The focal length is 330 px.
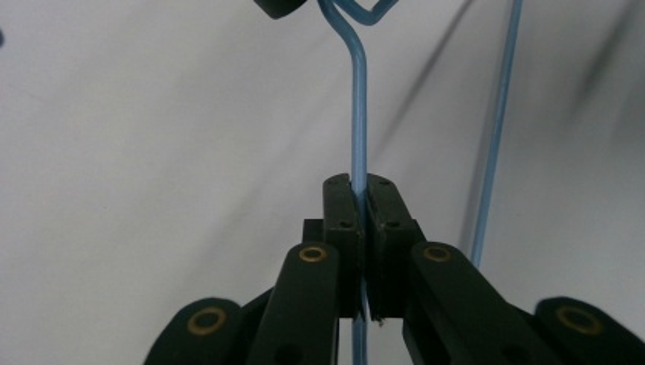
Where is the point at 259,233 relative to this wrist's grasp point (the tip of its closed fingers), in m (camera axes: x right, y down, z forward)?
(-0.040, 0.017, 0.047)

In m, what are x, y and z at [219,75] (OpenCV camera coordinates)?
(-0.059, -0.062, 0.188)

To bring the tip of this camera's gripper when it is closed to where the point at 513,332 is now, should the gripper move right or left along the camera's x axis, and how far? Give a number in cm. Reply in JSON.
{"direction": "right", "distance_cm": 2.0}

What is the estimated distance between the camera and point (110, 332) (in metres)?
0.15

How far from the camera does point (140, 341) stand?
0.15 m

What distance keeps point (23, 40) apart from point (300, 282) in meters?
0.26

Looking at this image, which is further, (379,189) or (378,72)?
(378,72)

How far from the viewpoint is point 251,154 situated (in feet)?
0.57

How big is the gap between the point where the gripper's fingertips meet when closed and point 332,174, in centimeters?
5.4

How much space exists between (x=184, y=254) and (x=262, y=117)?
8.0 centimetres

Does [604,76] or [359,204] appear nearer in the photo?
[359,204]

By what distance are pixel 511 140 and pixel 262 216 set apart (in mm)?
129

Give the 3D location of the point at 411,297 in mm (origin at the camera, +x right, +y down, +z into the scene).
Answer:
(21, 27, 77)

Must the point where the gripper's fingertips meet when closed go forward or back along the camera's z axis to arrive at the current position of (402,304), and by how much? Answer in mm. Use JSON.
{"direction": "back", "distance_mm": 32}

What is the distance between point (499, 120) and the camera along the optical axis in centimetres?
16.6

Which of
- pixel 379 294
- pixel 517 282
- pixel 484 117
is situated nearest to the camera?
pixel 379 294

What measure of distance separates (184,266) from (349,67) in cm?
13.4

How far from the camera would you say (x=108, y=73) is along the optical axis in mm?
196

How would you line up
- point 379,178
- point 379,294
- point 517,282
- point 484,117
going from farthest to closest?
point 484,117
point 517,282
point 379,178
point 379,294

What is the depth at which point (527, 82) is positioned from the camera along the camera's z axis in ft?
0.56

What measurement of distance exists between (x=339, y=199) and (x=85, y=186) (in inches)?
6.09

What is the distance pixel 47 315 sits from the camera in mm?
158

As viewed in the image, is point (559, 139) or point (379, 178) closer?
point (379, 178)

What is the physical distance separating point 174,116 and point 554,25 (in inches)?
8.47

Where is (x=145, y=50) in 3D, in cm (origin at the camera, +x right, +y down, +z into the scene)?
(-10.7, -8.0, 19.8)

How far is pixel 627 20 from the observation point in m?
0.17

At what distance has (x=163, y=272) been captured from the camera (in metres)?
0.16
